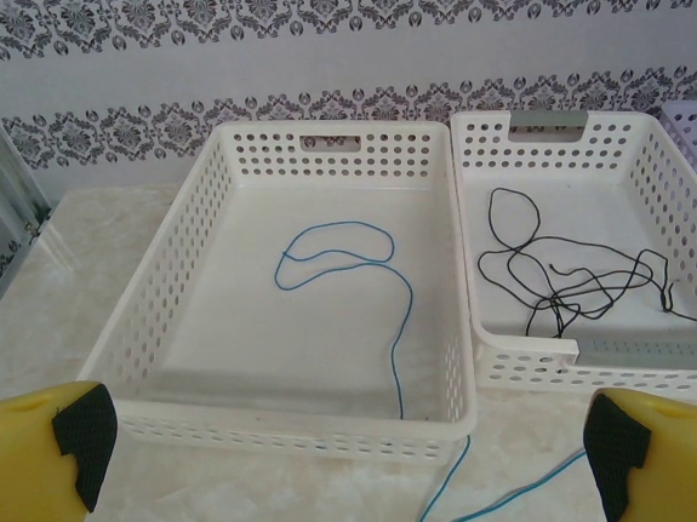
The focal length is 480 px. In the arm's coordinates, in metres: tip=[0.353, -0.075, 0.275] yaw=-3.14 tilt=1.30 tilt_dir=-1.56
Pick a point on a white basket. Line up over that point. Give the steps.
White basket: at (211, 357)
Spot straight below the gripper: below the picture
Error right in the picture ≈ -0.124 m
Error up in the picture ≈ 0.185 m
Picture right, in the arm's axes = (cos(yaw), sin(yaw)) = (cos(-3.14), sin(-3.14)) = (-1.000, -0.002)
Picture up, in the arm's axes = (-sin(yaw), cos(yaw)) = (0.002, -1.000)
Move = error right · picture right + error up · picture up = -0.124 · (-1.000, -0.002) + 0.185 · (0.002, -1.000) = (0.124, -0.185) m
New position = tip + move = (0.353, -0.075) + (0.124, -0.185) = (0.477, -0.260) m
Length of the move = √(0.124² + (-0.185)²) = 0.223 m
Lined up already (within 0.02 m)? 0.223 ≥ 0.02, so no
